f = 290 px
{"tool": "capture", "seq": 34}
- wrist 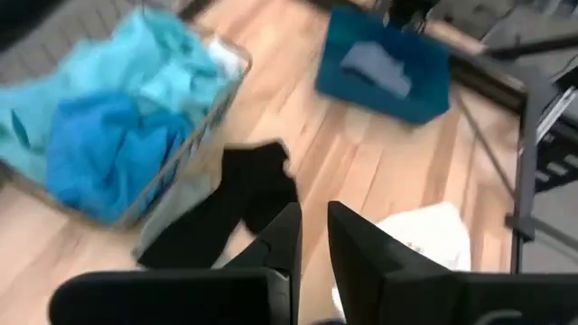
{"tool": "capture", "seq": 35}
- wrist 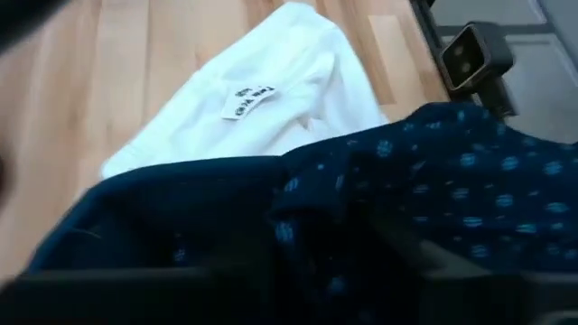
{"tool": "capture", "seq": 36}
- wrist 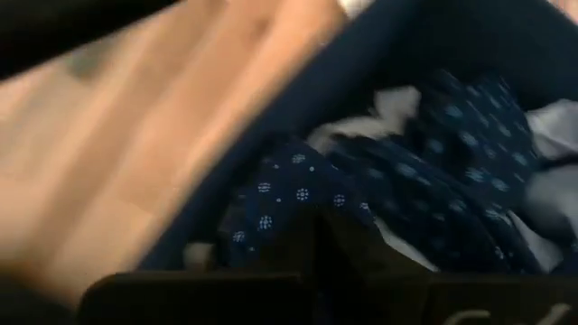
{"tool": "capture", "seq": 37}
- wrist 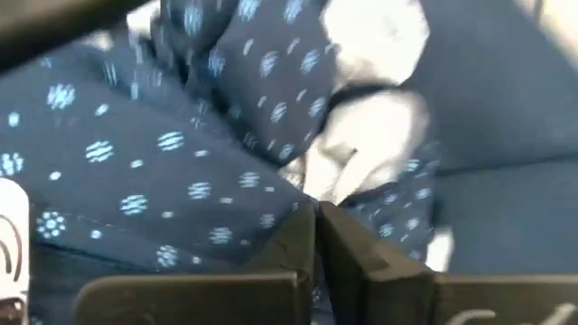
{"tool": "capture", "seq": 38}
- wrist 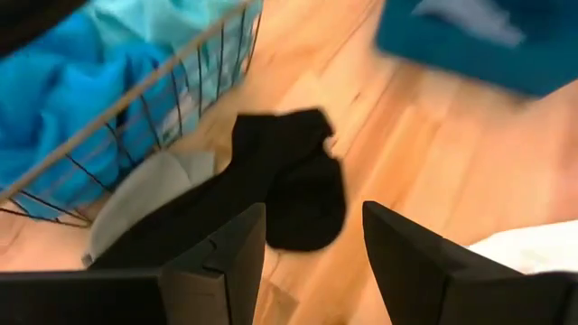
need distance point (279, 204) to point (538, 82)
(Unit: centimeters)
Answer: That's roughly 36.2 centimeters.
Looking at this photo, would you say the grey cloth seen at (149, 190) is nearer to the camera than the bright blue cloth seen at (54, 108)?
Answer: No
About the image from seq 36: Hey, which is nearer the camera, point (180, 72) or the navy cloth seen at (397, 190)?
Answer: The navy cloth seen at (397, 190), I think.
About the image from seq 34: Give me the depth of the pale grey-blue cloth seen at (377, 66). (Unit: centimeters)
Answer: Somewhere near 58.5 centimeters.
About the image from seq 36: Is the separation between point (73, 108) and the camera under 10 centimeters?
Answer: No
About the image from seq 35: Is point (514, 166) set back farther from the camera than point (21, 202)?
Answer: No
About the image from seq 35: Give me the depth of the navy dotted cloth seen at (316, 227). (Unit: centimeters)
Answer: Roughly 8.6 centimeters from the viewpoint.
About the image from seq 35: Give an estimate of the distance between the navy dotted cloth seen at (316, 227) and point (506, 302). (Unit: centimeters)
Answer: ~5.1 centimeters
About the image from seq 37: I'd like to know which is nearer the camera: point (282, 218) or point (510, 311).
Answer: Point (510, 311) is nearer the lens.
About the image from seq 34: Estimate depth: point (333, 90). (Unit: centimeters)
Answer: 55.2 centimeters.
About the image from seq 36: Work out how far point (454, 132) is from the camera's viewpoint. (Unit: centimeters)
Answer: 17.9 centimeters or so.
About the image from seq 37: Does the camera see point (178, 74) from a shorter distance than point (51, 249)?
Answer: No
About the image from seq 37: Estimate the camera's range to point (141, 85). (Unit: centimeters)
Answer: About 9.3 centimeters from the camera.
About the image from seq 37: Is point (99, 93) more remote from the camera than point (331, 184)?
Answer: No
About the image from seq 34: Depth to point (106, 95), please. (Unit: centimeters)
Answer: About 33.5 centimeters.
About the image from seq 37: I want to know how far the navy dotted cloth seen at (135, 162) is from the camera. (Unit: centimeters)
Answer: It's 8.5 centimeters away.
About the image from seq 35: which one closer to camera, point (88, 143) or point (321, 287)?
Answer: That would be point (321, 287).
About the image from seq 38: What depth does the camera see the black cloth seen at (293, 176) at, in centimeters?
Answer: Estimated at 29.4 centimeters.
